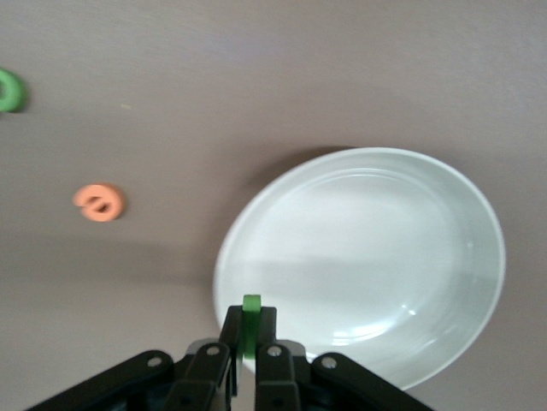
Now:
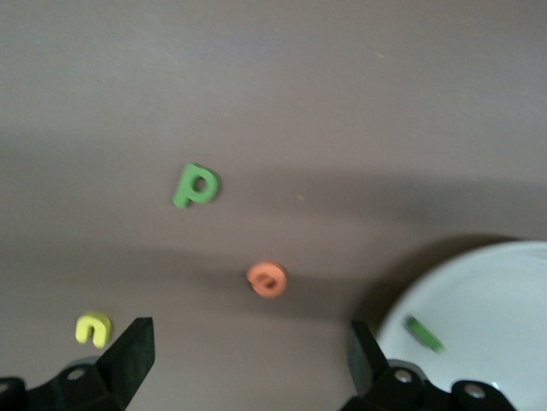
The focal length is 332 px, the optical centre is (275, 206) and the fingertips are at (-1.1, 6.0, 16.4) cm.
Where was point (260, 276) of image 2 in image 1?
[89, 200]
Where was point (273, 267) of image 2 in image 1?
[105, 189]
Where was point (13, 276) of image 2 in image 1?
out of view
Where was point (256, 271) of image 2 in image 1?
[84, 195]
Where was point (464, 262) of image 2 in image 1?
[300, 169]
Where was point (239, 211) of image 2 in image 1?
[56, 122]
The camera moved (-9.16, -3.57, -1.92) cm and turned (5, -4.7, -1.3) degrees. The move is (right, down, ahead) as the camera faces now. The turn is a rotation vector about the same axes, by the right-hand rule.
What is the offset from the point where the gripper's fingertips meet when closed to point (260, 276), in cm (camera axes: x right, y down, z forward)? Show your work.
Same point in image 1: (89, 200)
Lens distortion: small
With the camera's turn undone = (89, 200) rotated by (-5, 4.7, 1.3) degrees = (123, 225)
Parallax in x = 123 − 260 = -137 px
Pixels from centre = 123 − 275 = -152 px
Depth = (focal length × move right − pixels from centre × move ahead) / parallax = (332 × (-9.16) − (-152) × (-1.92)) / (-137) = (-3041.12 − 291.84) / (-137) = -3332.96 / (-137) = 24.3 cm
Right of the camera = (x − centre x) × depth / focal length = (260 − 275) × 24.3 / 332 = -1.1 cm
Down from the camera = (y − centre y) × depth / focal length = (276 − 206) × 24.3 / 332 = 5.1 cm
Offset = (right, down, depth) − fingertips = (-1.1, 5.1, 24.3) − (-1.1, 6.0, 16.4) = (0.0, -0.9, 7.9) cm
If I closed now, would that point be between the fingertips? no
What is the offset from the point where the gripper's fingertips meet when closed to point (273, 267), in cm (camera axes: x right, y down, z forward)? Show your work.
Same point in image 1: (105, 189)
Lens distortion: small
With the camera's turn undone = (105, 189) rotated by (-5, 4.7, 1.3) degrees = (138, 215)
Parallax in x = 138 − 273 = -135 px
Pixels from centre = 138 − 275 = -137 px
Depth = (focal length × move right − pixels from centre × move ahead) / parallax = (332 × (-9.16) − (-137) × (-1.92)) / (-135) = (-3041.12 − 263.04) / (-135) = -3304.16 / (-135) = 24.5 cm
Right of the camera = (x − centre x) × depth / focal length = (273 − 275) × 24.5 / 332 = -0.1 cm
Down from the camera = (y − centre y) × depth / focal length = (267 − 206) × 24.5 / 332 = 4.5 cm
Offset = (right, down, depth) − fingertips = (-0.1, 4.5, 24.5) − (-1.1, 6.0, 16.4) = (1.0, -1.5, 8.1) cm
If I closed now, would that point be between the fingertips? no
